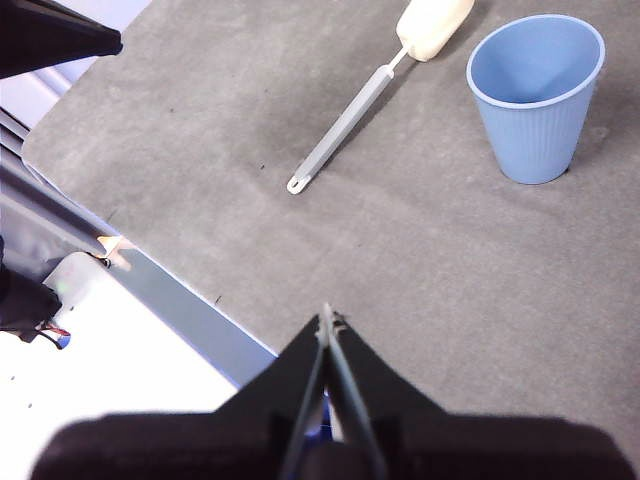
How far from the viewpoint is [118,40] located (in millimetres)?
253

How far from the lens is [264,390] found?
86 mm

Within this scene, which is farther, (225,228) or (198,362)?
(225,228)

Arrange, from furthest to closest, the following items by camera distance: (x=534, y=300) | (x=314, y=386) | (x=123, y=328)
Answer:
1. (x=123, y=328)
2. (x=534, y=300)
3. (x=314, y=386)

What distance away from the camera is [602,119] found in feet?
1.232

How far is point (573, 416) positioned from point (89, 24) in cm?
36.6

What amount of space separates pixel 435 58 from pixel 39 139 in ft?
2.034

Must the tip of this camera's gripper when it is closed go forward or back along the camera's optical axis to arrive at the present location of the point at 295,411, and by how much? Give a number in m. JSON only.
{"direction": "back", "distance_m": 0.054}

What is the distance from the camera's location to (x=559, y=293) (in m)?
0.326

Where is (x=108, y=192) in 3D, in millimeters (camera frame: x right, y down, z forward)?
(-283, -60, 584)

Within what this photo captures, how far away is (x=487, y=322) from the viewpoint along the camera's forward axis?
13.22 inches

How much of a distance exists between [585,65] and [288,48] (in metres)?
0.382

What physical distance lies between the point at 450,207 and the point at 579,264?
0.108 metres

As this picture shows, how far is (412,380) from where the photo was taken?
0.337m

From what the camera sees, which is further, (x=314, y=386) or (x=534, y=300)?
(x=534, y=300)

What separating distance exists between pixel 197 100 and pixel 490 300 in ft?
1.513

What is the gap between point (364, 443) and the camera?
7.9cm

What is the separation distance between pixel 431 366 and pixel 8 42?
1.067 ft

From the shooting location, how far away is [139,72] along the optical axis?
0.698m

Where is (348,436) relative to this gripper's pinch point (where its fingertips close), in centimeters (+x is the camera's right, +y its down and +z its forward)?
(0.4, 1.5, -3.9)

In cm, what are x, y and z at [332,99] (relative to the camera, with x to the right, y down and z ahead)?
(0.5, -15.7, 50.9)

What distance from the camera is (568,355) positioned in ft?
1.005

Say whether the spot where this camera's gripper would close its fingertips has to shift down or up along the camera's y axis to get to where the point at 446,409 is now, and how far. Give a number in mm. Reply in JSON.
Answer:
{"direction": "down", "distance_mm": 95}

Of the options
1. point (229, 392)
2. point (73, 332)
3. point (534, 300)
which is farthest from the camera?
point (73, 332)

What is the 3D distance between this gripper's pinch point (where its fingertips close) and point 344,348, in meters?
0.028

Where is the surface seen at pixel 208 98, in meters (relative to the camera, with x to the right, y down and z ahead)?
(-0.158, -0.186, 0.599)

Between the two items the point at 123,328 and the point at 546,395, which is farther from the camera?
the point at 123,328
